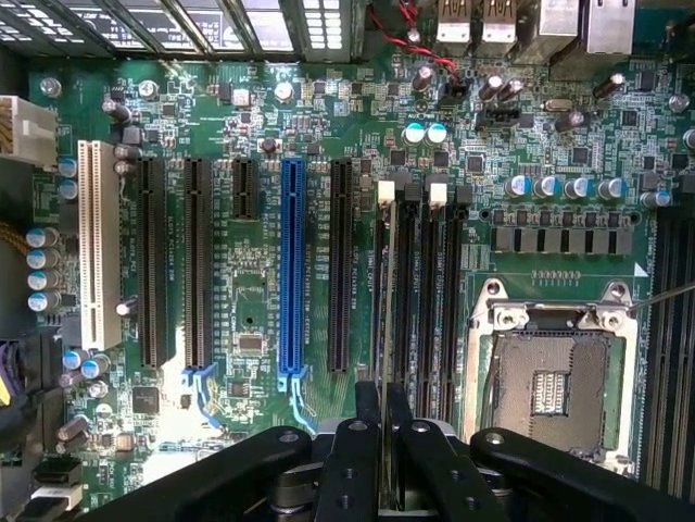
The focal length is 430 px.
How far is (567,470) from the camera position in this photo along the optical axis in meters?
0.088

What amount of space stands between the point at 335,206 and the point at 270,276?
0.042 meters

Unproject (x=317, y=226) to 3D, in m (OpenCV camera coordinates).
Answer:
(-0.013, -0.017, 0.187)

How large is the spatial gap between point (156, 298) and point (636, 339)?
0.697 feet

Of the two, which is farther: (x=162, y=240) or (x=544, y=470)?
(x=162, y=240)

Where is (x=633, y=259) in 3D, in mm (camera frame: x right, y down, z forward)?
(127, -3, 187)

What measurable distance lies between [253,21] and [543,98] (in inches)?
4.84

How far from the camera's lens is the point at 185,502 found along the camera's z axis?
2.97 inches

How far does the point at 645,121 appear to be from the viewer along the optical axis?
18.3 cm

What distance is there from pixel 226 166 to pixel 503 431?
0.483 ft

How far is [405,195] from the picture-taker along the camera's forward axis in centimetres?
17.2

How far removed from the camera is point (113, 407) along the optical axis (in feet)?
0.631

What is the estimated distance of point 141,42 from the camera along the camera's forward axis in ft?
0.555

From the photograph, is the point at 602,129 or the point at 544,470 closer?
the point at 544,470

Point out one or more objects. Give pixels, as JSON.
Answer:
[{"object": "ram", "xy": [388, 326]}]

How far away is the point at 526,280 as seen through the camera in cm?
18.8

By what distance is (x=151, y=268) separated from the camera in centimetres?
18.0
